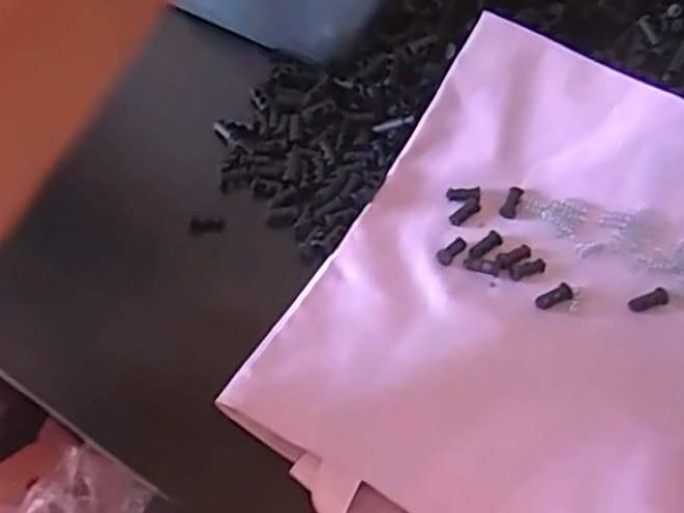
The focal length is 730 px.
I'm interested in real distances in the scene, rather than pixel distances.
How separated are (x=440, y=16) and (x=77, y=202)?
28.5 centimetres

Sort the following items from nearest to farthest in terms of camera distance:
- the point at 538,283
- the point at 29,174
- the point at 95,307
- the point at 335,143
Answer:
the point at 29,174 < the point at 538,283 < the point at 335,143 < the point at 95,307

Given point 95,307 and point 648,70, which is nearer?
point 648,70

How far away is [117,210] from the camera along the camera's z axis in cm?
53.4

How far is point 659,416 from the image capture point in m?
0.302

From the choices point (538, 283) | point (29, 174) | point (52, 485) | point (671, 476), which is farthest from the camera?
point (52, 485)

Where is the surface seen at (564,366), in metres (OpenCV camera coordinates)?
(0.095, 0.047, 0.317)

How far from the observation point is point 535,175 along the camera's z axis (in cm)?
37.1

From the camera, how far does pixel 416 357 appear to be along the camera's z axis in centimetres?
31.8

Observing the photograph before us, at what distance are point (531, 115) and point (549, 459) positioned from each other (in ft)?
0.566

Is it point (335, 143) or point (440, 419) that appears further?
point (335, 143)

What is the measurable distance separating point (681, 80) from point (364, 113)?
0.158 meters

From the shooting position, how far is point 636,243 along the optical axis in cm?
35.5

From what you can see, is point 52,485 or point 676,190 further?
point 52,485

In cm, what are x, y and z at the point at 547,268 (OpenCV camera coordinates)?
(9.7, 0.6, 35.0)

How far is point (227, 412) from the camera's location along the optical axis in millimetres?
306

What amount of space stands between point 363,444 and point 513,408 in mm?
62

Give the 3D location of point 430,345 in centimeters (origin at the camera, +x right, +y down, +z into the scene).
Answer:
(3.9, 3.9, 32.2)

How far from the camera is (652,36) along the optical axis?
0.381 m

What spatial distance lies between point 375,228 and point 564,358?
4.19 inches

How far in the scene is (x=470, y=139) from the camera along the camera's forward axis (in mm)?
374

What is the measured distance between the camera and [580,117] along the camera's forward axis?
1.206 ft

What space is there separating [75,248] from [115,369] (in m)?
0.099
